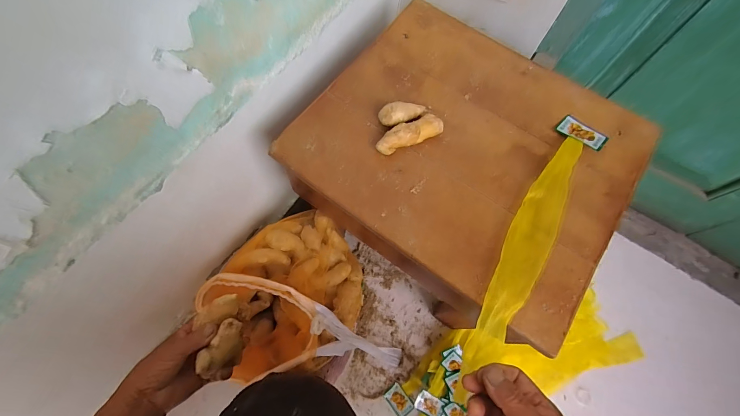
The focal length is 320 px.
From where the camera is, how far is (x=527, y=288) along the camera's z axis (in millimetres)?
347

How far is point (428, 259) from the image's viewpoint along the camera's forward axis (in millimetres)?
359

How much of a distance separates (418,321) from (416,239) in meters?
0.42

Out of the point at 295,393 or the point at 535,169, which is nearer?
the point at 295,393

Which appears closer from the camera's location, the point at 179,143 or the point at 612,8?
the point at 179,143

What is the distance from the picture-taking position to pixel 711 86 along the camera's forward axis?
1.918 feet

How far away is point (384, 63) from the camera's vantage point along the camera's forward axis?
46.5 centimetres

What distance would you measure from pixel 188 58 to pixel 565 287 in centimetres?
45.2

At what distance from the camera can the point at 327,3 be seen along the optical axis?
431 mm

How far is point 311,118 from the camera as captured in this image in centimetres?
41.3

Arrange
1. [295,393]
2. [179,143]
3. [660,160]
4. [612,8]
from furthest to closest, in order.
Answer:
1. [660,160]
2. [612,8]
3. [179,143]
4. [295,393]

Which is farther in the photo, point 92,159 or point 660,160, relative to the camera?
point 660,160

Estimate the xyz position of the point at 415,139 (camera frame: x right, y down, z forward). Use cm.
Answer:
(5.7, -8.5, 40.3)

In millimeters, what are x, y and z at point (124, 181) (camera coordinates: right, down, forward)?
(-245, -26, 322)

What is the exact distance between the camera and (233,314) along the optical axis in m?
0.41

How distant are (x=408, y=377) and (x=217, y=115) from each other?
611mm

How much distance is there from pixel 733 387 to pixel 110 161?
4.019 feet

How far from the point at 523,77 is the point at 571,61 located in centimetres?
29.2

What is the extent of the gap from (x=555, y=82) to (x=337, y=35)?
13.00 inches

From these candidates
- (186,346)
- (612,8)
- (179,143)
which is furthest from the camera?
(612,8)

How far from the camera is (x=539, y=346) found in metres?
0.34

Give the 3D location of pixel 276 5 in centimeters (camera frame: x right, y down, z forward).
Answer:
(-10.3, -22.5, 35.9)

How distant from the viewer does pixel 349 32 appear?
1.729ft
